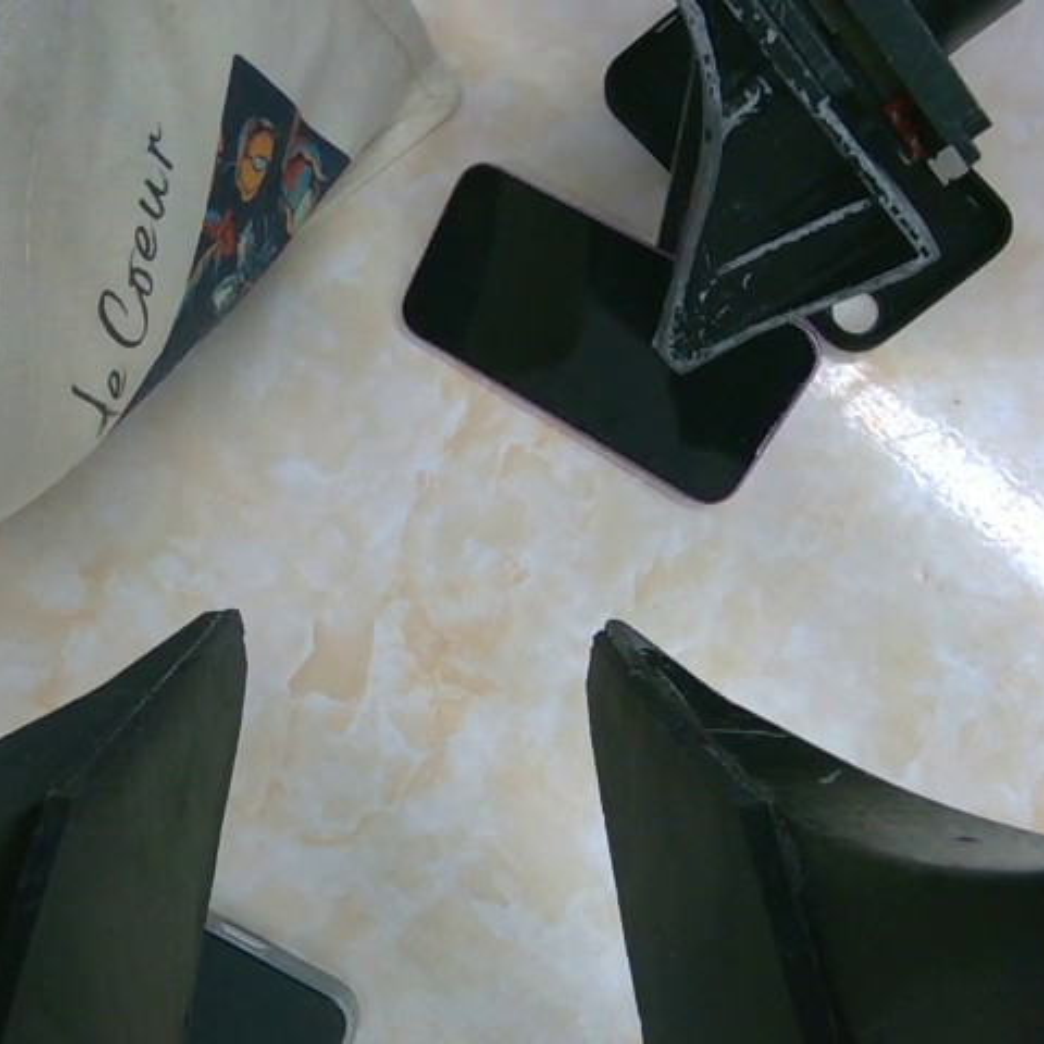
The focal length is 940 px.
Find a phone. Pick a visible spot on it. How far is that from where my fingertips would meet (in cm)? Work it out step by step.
Where the fingertips would meet: at (406, 644), depth: about 14.9 cm
Phone: at (536, 299), depth: about 36.6 cm
Forward = object depth - fingertip depth = 36.6 - 14.9 = 21.7 cm
Right of the fingertips: about 5.0 cm
Down from the fingertips: about -10.6 cm
Straight-line distance = sqrt(forward^2 + right^2 + down^2) = sqrt(21.7^2 + 5.0^2 + (-10.6)^2) = 24.7 cm
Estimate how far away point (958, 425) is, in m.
0.335
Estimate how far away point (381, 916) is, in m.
0.355
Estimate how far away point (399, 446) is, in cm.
37.5
